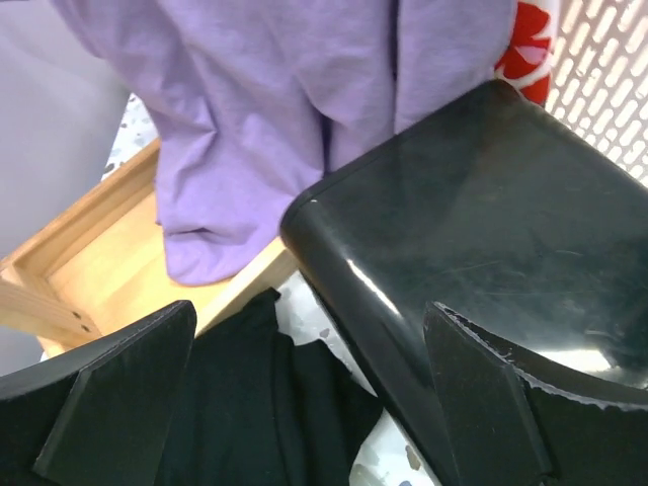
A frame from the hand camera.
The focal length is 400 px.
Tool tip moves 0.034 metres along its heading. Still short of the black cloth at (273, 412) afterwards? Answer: No
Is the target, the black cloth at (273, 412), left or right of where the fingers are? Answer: The answer is left.
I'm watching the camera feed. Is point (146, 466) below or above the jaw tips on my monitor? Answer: In the camera image, point (146, 466) is below the jaw tips.
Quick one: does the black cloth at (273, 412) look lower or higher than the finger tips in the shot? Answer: In the shot, the black cloth at (273, 412) appears lower than the finger tips.
